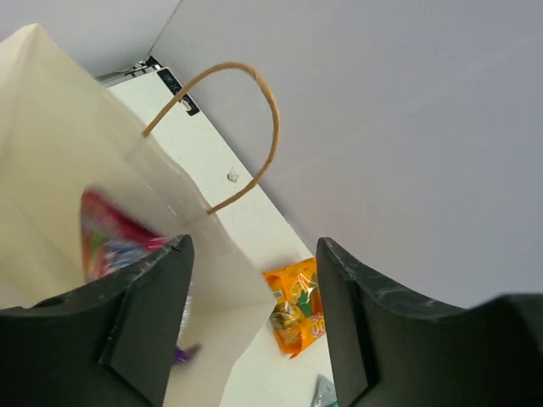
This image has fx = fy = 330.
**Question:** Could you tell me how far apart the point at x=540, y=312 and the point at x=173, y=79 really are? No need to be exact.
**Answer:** ~75 cm

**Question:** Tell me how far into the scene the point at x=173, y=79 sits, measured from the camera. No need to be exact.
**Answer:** Close to 70 cm.

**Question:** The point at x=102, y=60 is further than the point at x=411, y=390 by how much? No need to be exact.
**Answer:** 53 cm behind.

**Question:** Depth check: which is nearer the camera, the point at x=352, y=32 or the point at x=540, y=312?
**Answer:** The point at x=540, y=312 sits closer.

